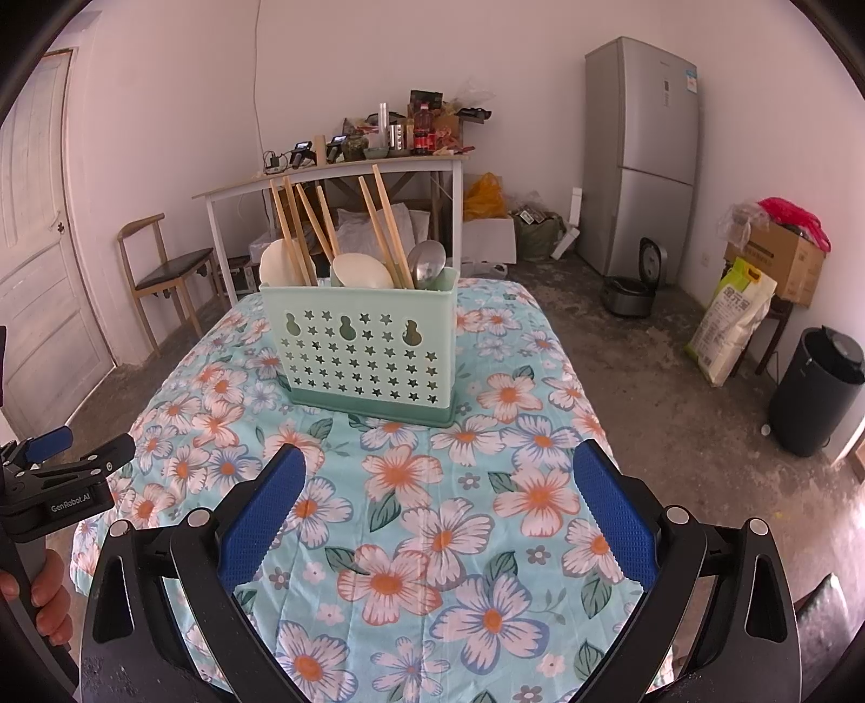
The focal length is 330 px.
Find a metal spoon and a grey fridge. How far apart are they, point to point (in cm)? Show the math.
Metal spoon: pixel (427, 257), depth: about 29.0 cm
Grey fridge: pixel (659, 174), depth: about 143.1 cm
Gap in the image plane: about 162.0 cm
Depth gap = 143.1 - 29.0 = 114.1 cm
Total distance = sqrt(gap in the image plane^2 + depth gap^2) = sqrt(162.0^2 + 114.1^2) = 198.1 cm
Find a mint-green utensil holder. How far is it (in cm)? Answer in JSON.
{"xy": [371, 352], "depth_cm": 29.0}
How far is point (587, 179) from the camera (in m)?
1.892
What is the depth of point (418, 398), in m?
0.309
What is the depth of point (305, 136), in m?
1.913
